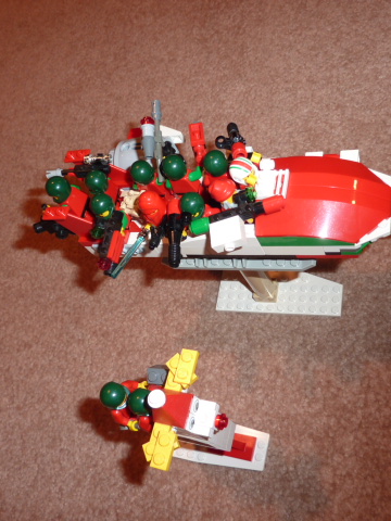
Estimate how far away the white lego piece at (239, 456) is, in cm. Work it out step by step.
Edges: (174, 451), (265, 464)
Physical size ≈ 6.3 cm
Size in the image = √((265 - 174)² + (464 - 451)²) = 92 px
Focal length ≈ 500 px
Depth = focal length × physical size / size in the image = 500 × 6.3 / 92 = 34.2 cm
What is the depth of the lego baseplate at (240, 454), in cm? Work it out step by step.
Edges: (174, 451), (265, 464)
Physical size ≈ 6.3 cm
Size in the image = √((265 - 174)² + (464 - 451)²) = 92 px
Depth = focal length × physical size / size in the image = 500 × 6.3 / 92 = 34.2 cm
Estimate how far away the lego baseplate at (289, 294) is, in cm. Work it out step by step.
Edges: (218, 289), (342, 295)
Physical size ≈ 9.5 cm
Size in the image = √((342 - 218)² + (295 - 289)²) = 124 px
Depth = focal length × physical size / size in the image = 500 × 9.5 / 124 = 38.3 cm
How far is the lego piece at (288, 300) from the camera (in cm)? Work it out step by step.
Edges: (218, 290), (343, 296)
Physical size ≈ 9.6 cm
Size in the image = √((343 - 218)² + (296 - 290)²) = 125 px
Depth = focal length × physical size / size in the image = 500 × 9.6 / 125 = 38.4 cm
